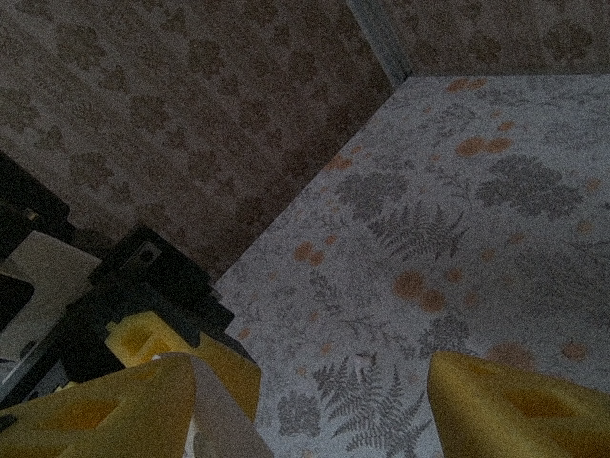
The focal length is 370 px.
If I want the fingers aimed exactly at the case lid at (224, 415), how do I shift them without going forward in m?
0.023 meters left / 0.013 meters down
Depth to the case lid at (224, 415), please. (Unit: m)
0.096 meters
